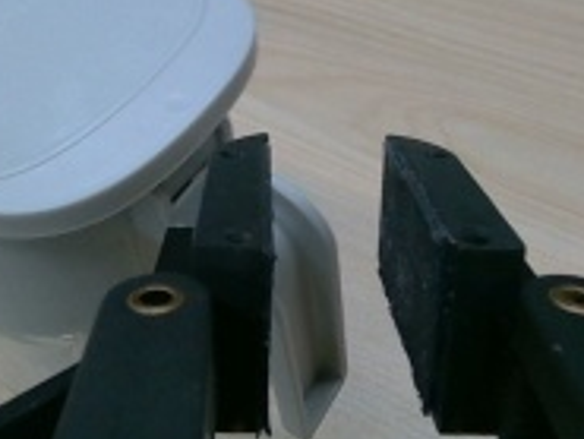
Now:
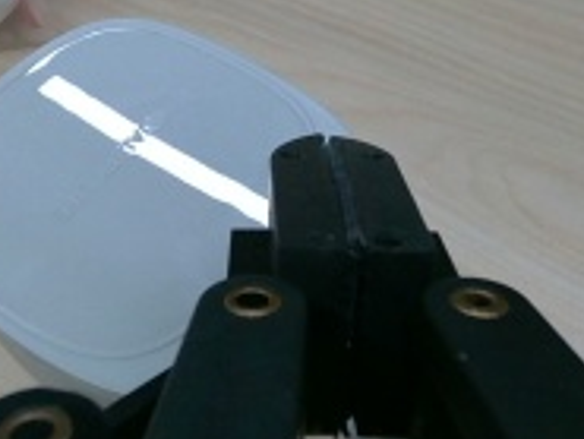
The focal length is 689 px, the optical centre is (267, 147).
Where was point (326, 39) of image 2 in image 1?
[263, 19]
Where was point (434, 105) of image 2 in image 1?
[369, 70]
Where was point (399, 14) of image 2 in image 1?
out of view
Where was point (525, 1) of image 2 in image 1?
out of view
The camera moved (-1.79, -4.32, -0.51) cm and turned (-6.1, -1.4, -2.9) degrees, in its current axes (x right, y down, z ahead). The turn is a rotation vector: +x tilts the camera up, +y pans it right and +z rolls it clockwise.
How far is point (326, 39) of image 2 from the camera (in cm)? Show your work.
Match in image 1: (263, 19)
Lens distortion: small
With the camera's turn undone = (263, 19) rotated by (6.1, 1.4, 2.9) degrees = (289, -58)
Parallax in y = -58 - 39 = -97 px
Pixels from centre = -58 - 147 = -205 px
Depth = (focal length × move down - pixels from centre × move ahead) / parallax = (689 × (-4.32) - (-205) × (-0.51)) / (-97) = (-2976.48 - 104.55) / (-97) = -3081.03 / (-97) = 31.8 cm
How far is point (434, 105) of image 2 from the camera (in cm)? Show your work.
Match in image 1: (369, 70)
Lens distortion: small
With the camera's turn undone = (369, 70) rotated by (6.1, 1.4, 2.9) degrees = (394, 0)
Parallax in y = 0 - 105 = -105 px
Pixels from centre = 0 - 147 = -147 px
Depth = (focal length × move down - pixels from centre × move ahead) / parallax = (689 × (-4.32) - (-147) × (-0.51)) / (-105) = (-2976.48 - 74.97) / (-105) = -3051.45 / (-105) = 29.1 cm
